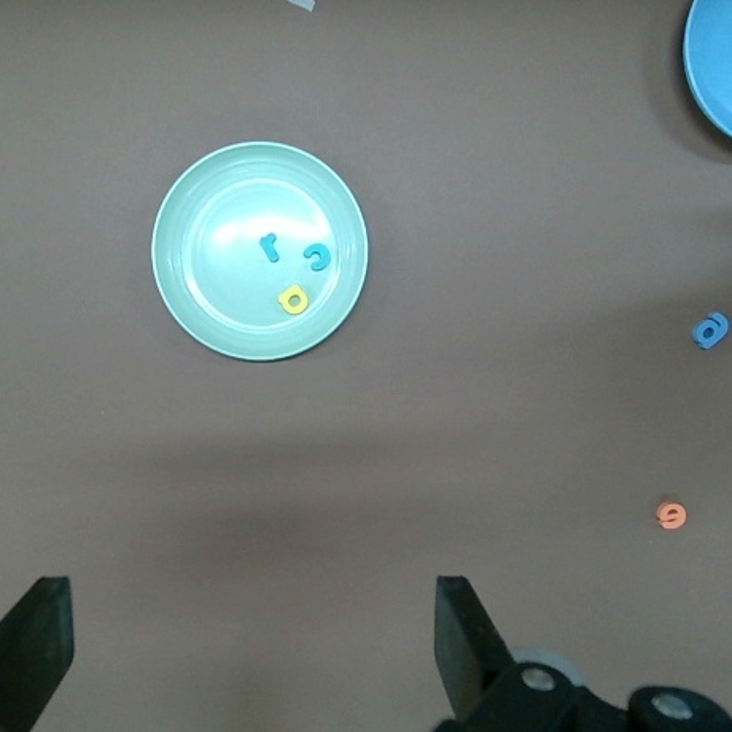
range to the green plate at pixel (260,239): 0.579 m.
